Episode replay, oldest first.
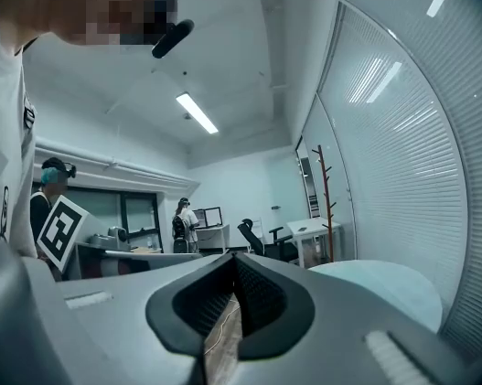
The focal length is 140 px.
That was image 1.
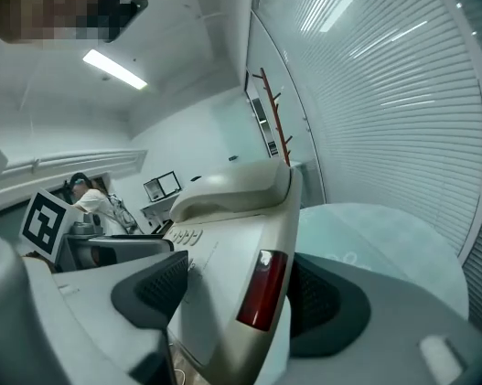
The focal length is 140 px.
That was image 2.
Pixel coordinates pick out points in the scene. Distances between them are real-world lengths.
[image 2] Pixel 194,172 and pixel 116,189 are 6.2 feet apart.
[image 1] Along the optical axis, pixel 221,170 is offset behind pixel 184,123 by 2.7 feet.
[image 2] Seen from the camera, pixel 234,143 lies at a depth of 10.1 feet.
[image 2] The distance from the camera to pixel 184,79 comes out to 8.6 feet.
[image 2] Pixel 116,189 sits 8.1 feet from the camera.
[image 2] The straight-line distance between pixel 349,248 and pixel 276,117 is 3.6 feet.
